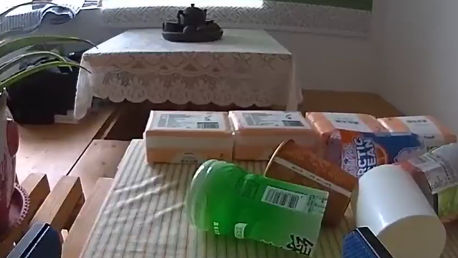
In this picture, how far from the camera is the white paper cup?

23.0cm.

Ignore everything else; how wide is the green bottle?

5.6cm.

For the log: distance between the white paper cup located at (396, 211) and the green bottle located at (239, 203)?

13.0cm.

